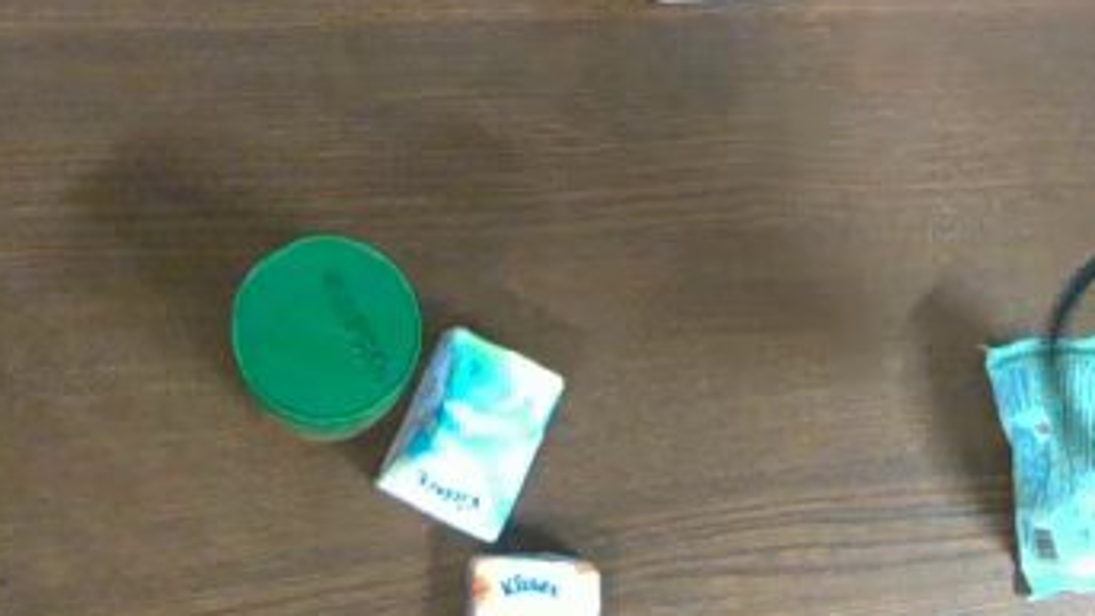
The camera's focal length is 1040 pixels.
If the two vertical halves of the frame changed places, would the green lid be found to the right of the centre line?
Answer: yes
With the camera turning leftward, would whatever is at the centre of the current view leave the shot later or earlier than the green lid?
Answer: earlier
